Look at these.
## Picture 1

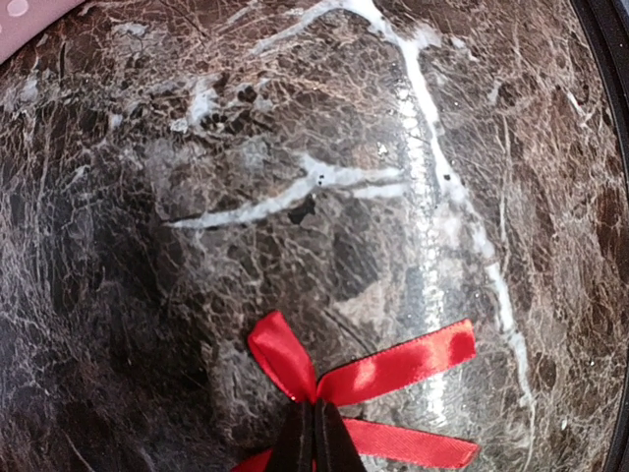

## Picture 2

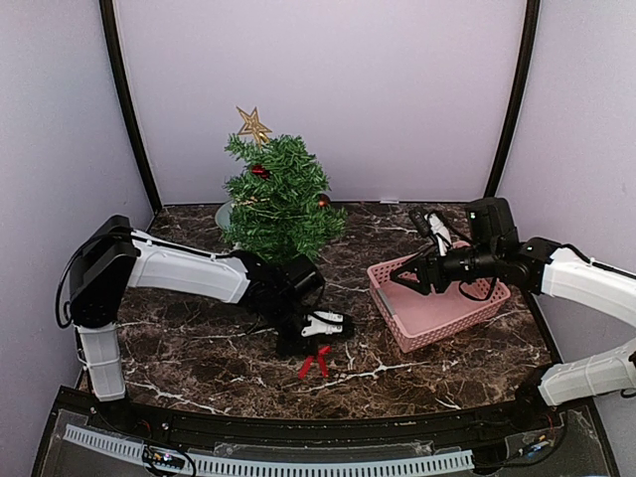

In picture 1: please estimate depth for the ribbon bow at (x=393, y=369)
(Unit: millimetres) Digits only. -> 95
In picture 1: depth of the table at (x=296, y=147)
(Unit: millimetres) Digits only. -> 96
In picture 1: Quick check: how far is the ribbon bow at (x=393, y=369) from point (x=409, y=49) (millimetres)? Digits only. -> 103
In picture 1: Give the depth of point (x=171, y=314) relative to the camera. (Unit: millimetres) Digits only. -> 94
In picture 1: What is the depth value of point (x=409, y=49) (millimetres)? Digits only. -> 97
